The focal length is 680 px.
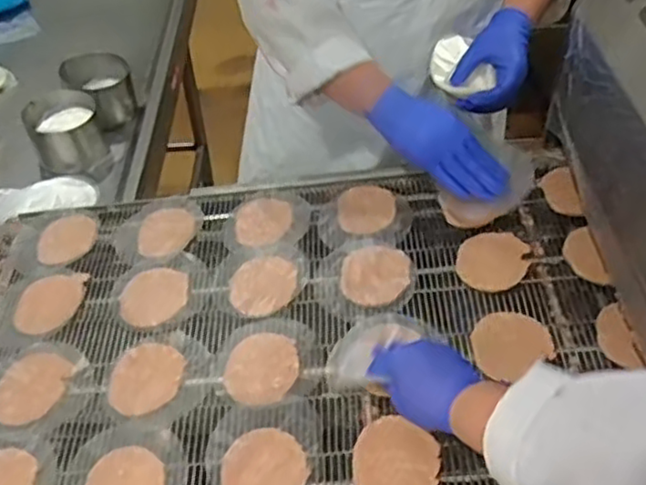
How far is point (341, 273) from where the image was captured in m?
0.828

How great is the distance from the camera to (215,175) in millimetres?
2488

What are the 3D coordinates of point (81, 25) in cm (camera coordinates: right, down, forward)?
(-68.0, -60.9, 190.1)

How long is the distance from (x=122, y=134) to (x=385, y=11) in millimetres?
844

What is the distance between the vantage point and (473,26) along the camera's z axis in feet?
2.942

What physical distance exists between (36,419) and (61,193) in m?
0.676

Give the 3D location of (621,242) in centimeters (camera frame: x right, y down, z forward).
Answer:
(30.9, 0.0, 69.8)

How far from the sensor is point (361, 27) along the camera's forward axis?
2.861 ft

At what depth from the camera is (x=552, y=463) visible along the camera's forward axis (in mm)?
465

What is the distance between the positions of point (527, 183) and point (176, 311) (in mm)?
457

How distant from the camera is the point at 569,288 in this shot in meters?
0.785

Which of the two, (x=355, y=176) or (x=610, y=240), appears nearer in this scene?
(x=610, y=240)

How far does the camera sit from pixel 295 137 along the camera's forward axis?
1108mm

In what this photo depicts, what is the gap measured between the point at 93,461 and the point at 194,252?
297mm

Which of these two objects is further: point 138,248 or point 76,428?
point 138,248

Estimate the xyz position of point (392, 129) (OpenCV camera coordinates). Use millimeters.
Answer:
(85, -138, 827)

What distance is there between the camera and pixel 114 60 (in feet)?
4.813

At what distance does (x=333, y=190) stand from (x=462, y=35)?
27.1 cm

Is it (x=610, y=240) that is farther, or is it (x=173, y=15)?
(x=173, y=15)

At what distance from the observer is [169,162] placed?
2363mm

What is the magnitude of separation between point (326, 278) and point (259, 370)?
0.149 m

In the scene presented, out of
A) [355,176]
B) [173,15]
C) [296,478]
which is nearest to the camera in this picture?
[296,478]

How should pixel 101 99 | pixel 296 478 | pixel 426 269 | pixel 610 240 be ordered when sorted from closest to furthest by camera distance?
pixel 296 478 < pixel 610 240 < pixel 426 269 < pixel 101 99
